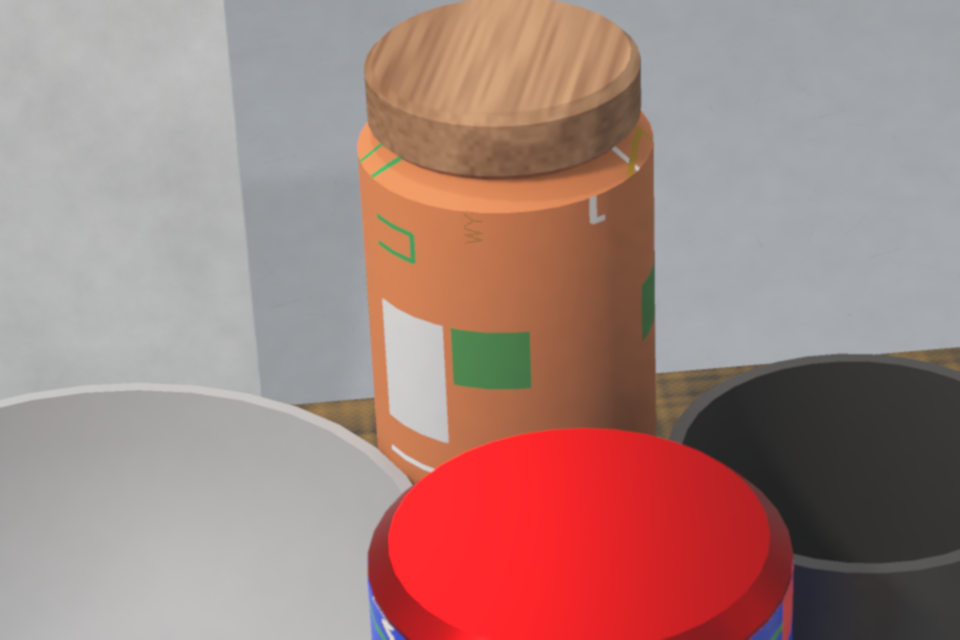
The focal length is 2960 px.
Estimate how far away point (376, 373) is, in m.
0.630
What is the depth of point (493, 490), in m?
0.525
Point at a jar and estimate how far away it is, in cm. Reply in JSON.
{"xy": [506, 229], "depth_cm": 58.7}
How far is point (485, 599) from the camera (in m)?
0.497
